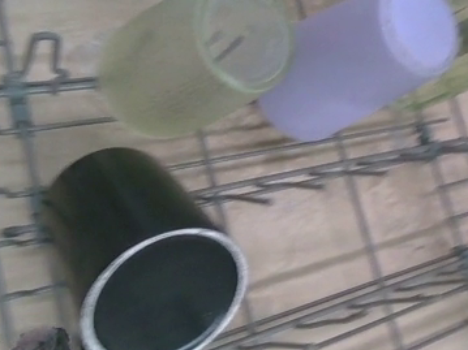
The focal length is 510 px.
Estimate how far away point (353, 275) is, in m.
0.421
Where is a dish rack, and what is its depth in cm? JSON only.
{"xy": [411, 307], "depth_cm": 43.5}
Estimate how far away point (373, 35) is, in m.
0.273
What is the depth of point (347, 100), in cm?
32.0
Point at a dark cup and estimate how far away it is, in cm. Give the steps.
Pixel: (155, 275)
Edge pixels: (67, 280), (220, 232)
Apparent span = √((220 − 67)² + (280 − 232)²) = 160 px
Actual span ≈ 7.5 cm
Depth = focal length × actual span ÷ apparent span = 510 × 7.5 ÷ 160 = 23.9 cm
